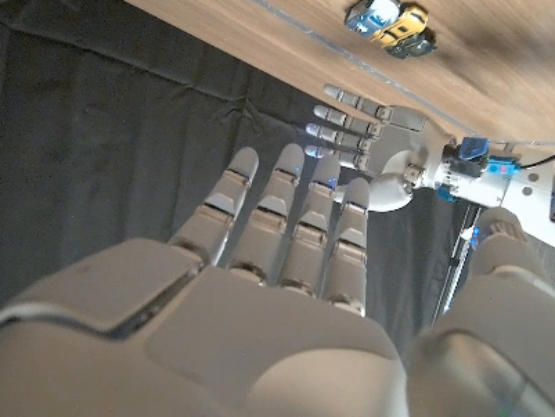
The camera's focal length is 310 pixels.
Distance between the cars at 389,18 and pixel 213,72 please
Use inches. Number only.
18.2
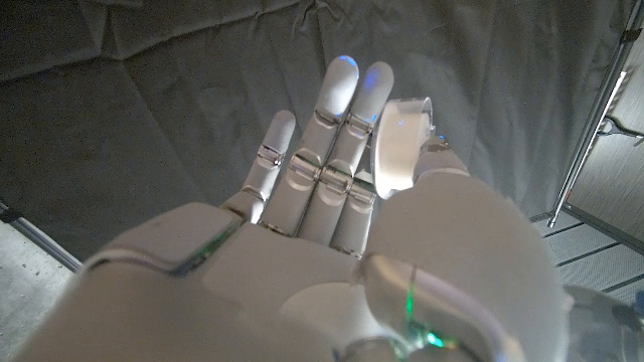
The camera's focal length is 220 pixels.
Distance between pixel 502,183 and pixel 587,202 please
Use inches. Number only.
64.2
